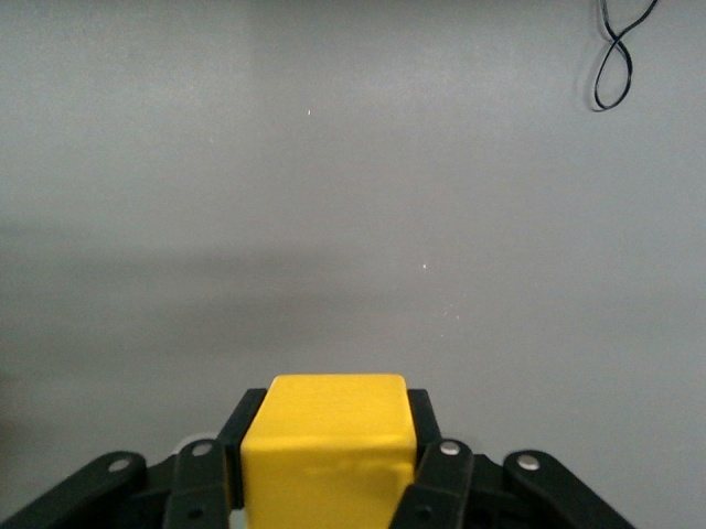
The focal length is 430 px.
Q: Which has more distance from the camera: the spot at (298, 97) or the spot at (483, 382)? Tell me briefly.
A: The spot at (483, 382) is the more distant one.
Q: farther from camera: the spot at (556, 451) or the spot at (281, 241)? Tell me briefly.
A: The spot at (556, 451) is further.
Q: How far away from the viewer does the spot at (450, 62) sit? Tell me briefly.
A: The camera is 18.8 inches from the spot at (450, 62).
Q: Depth estimate for the spot at (378, 302), please. Tell me briefly.
A: Somewhere near 22.3 inches.
Q: How far away does the spot at (539, 200) sit from the point where this was shot? Tell me briefly.
A: It's roughly 20.6 inches from the lens.
Q: Please determine how far apart the spot at (539, 200) and the spot at (450, 62) are. Tell me briefly.
A: I get 7.7 inches.
